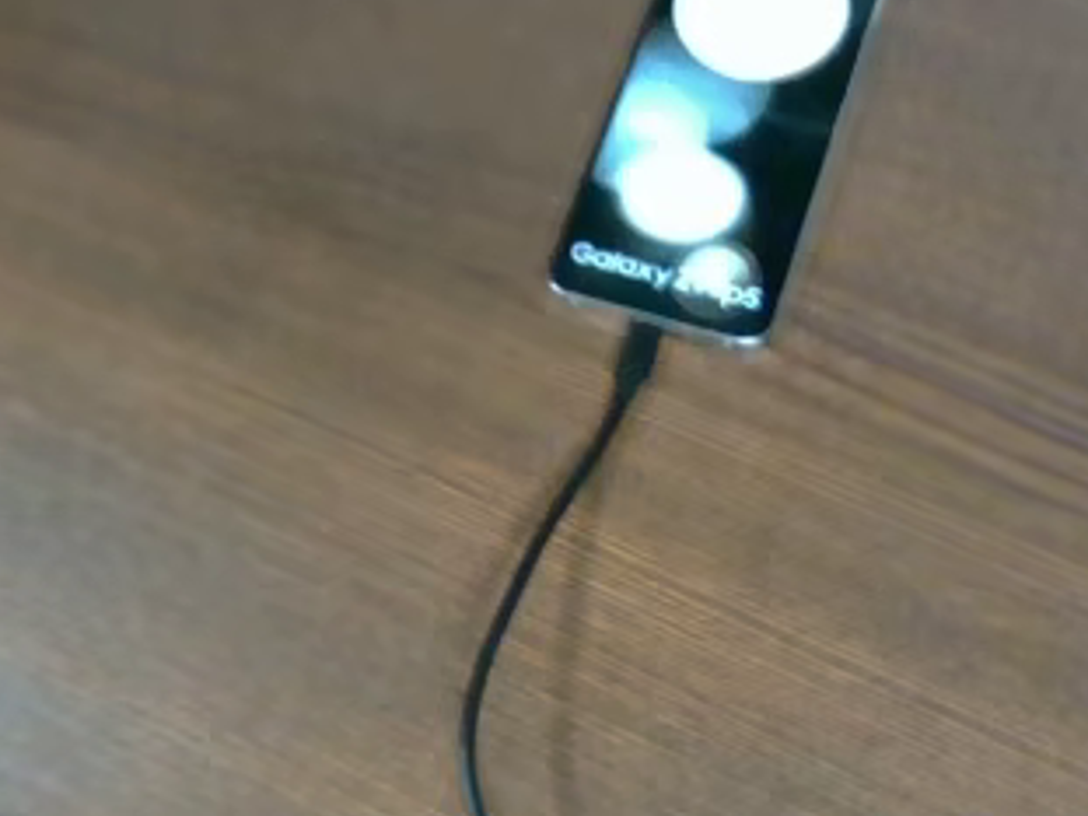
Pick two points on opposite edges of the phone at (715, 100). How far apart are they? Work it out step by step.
Physical size: about 7.1 cm
Opposite edges: (628, 69), (832, 143)
Size in pixels = sqrt((832 - 628)^2 + (143 - 69)^2) = 217 px
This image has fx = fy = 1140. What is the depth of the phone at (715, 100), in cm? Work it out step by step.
Distance = focal length * physical size / size in pixels = 1140 * 7.1 / 217 = 37.3 cm
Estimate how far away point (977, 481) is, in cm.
33.0
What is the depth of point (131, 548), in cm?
35.5
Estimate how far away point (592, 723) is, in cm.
32.3
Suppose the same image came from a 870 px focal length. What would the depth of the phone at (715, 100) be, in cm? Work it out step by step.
Distance = focal length * physical size / size in pixels = 870 * 7.1 / 217 = 28.5 cm
